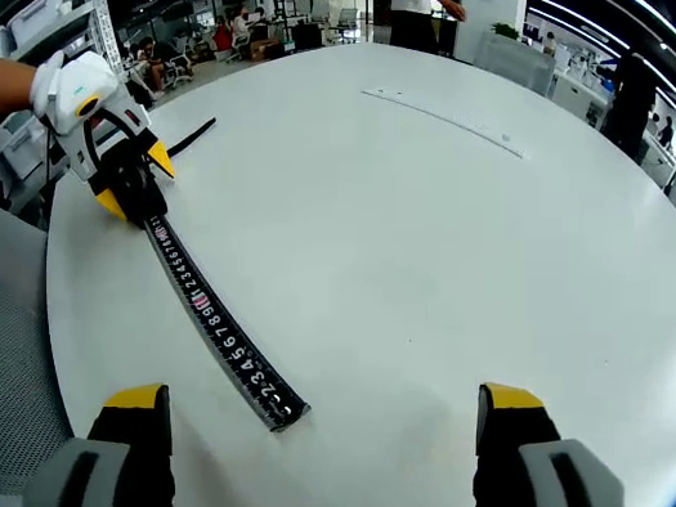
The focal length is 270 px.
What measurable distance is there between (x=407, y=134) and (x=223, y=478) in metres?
0.40

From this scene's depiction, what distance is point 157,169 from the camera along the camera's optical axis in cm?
30.6

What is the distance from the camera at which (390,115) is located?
14.35 inches

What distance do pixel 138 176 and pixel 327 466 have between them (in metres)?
0.29

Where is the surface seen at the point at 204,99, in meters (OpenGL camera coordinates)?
(-0.288, 0.342, -0.476)

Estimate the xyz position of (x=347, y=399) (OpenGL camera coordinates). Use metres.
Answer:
(0.006, -0.086, -0.144)

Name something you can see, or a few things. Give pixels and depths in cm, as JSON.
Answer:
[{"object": "blade", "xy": [211, 317], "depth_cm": 16.7}]

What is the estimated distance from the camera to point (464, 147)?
31.2 centimetres

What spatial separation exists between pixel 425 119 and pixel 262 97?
0.30 meters

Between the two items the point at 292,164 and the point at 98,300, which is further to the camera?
the point at 292,164

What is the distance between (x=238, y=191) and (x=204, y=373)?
0.18m

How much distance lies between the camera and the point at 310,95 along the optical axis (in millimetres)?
424

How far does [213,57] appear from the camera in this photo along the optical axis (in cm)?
380.9

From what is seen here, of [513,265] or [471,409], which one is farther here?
[513,265]

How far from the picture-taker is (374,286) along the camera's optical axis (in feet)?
0.63

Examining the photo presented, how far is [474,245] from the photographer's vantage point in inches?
8.36

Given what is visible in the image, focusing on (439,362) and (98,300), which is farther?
(98,300)

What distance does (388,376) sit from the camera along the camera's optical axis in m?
0.15
